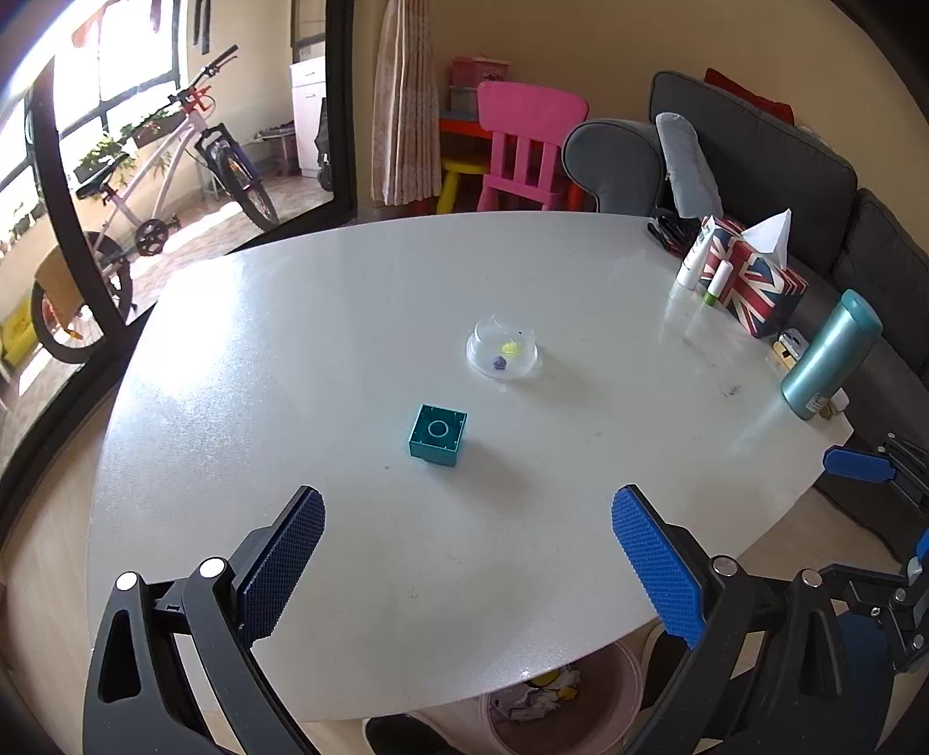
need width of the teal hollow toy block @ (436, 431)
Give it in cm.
3.2
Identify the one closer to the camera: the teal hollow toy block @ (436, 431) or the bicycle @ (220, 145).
teal hollow toy block
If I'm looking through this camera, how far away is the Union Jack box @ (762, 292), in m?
0.339
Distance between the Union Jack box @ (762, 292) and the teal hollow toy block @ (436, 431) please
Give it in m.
0.448
